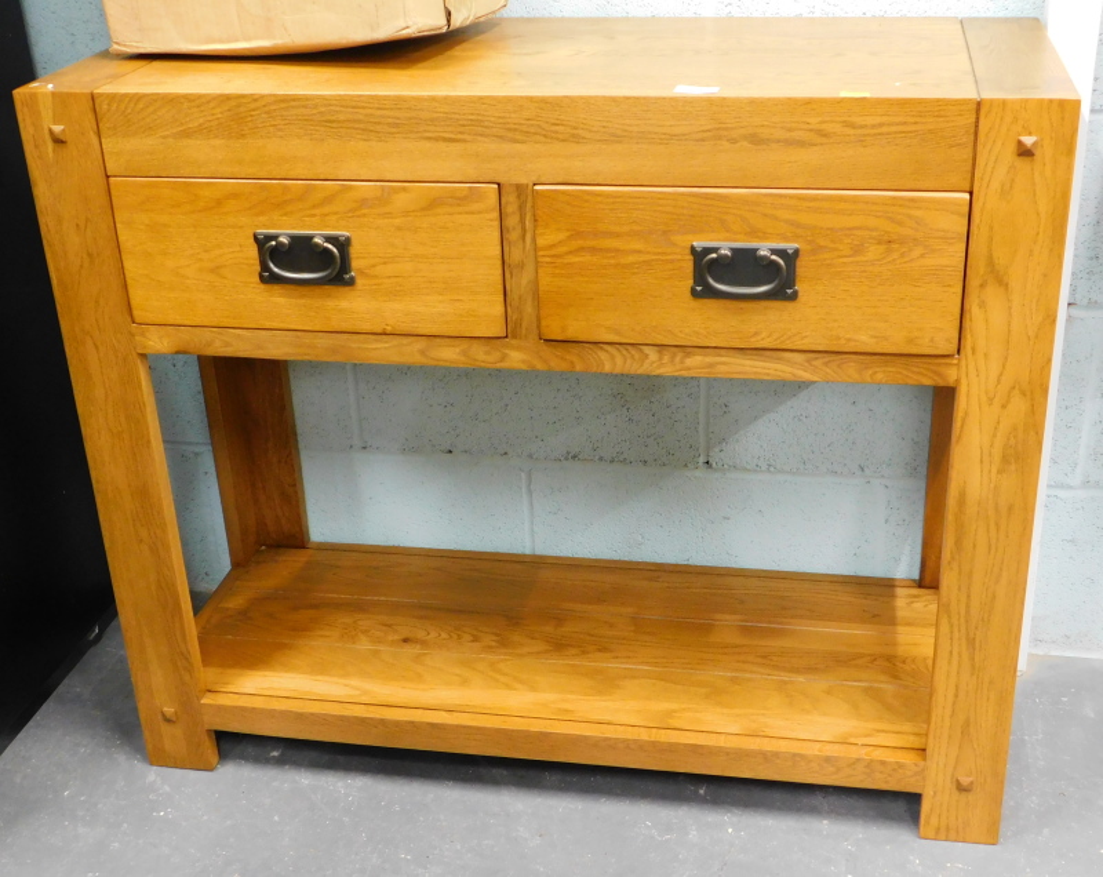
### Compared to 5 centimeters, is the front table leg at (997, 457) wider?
Yes.

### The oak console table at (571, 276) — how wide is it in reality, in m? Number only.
1.079

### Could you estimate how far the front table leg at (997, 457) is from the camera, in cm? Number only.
217.6

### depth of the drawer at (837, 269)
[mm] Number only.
2111

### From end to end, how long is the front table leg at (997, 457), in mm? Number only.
791

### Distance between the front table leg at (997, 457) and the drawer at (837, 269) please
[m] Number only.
0.275

